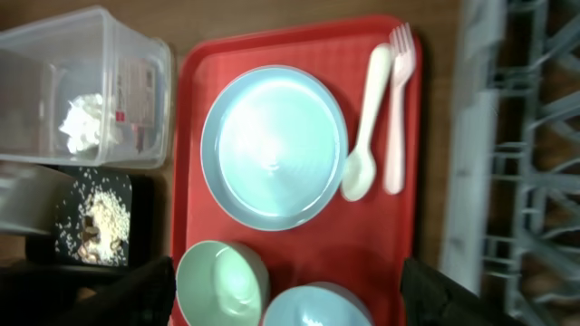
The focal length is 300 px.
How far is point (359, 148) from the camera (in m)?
0.299
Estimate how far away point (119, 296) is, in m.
0.065
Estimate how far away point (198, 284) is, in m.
0.369
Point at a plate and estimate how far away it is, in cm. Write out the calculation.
Position in the image: (274, 146)
Opposite edges: (274, 66), (274, 230)
Apparent span = 230 - 66 = 164 px
Real span: about 18.6 cm
Depth = focal length * real span / apparent span = 300 * 18.6 / 164 = 34.0 cm
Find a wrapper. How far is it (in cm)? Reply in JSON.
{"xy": [82, 125], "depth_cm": 45.0}
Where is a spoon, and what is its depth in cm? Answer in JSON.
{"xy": [362, 128], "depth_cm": 29.6}
